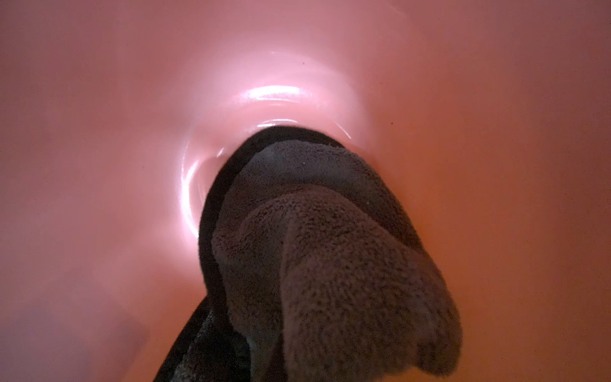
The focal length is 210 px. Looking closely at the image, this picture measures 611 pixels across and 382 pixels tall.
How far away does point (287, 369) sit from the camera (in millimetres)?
69

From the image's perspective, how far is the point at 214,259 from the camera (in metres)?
0.13

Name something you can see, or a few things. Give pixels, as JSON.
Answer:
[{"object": "dark grey cloth", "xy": [330, 264]}, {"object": "pink inner wall", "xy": [132, 166]}]
